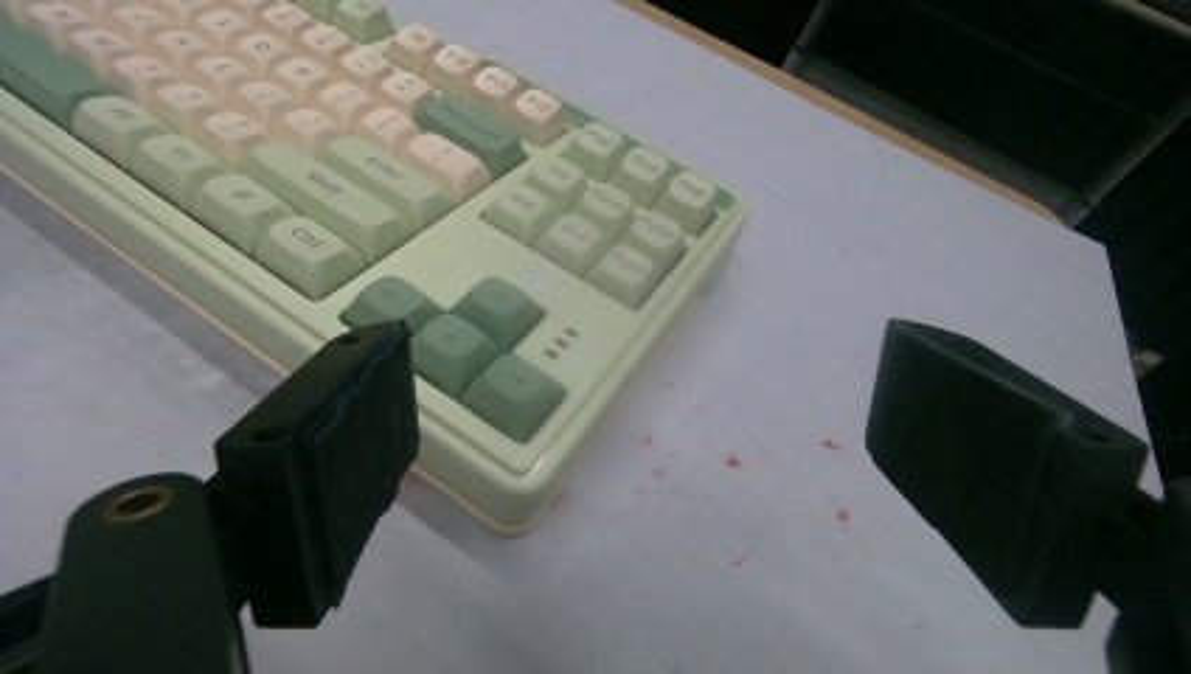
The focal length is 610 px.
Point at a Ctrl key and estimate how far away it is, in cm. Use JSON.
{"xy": [304, 254], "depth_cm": 15.4}
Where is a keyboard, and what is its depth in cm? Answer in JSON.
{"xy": [335, 175], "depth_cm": 17.7}
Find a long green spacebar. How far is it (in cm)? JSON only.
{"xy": [46, 80], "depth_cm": 17.2}
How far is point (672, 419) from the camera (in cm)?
19.2
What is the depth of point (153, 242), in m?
0.157
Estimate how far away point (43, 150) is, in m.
0.166
